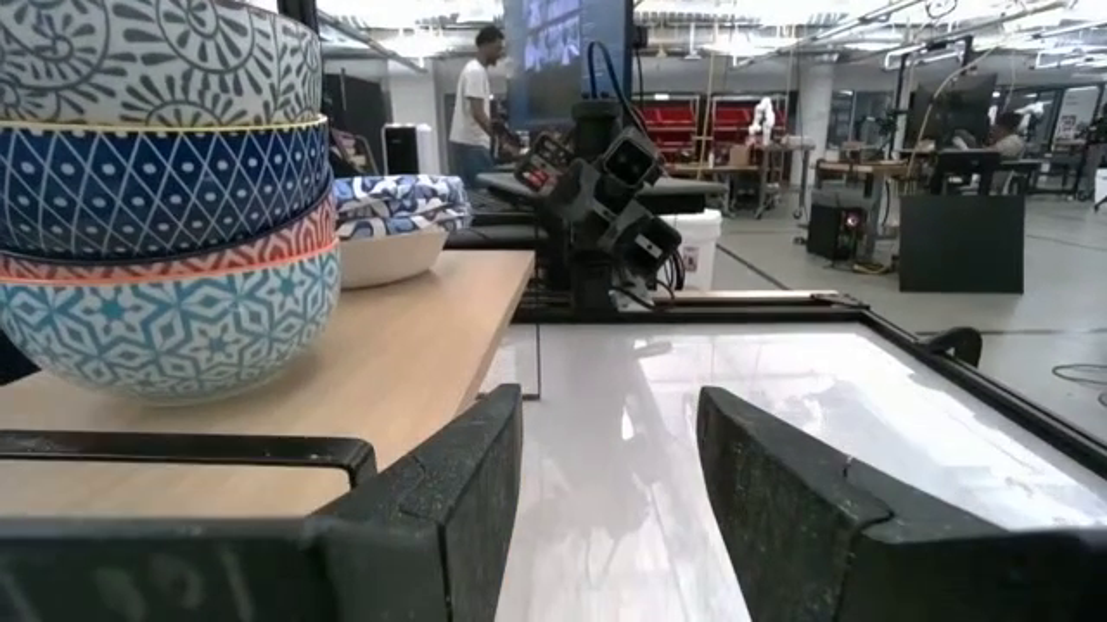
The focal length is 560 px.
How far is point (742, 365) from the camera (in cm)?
60.9
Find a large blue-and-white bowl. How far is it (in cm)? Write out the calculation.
Location: (116, 192)
Edges: (163, 131), (165, 257)
Size in pixels = sqrt((165 - 163)^2 + (257 - 131)^2) = 126 px
Real size: about 3.7 cm
Depth = focal length * real size / size in pixels = 560 * 3.7 / 126 = 16.4 cm
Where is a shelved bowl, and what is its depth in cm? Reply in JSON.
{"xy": [166, 63], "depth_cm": 15.2}
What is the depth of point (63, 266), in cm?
16.1
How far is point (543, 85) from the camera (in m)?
1.288
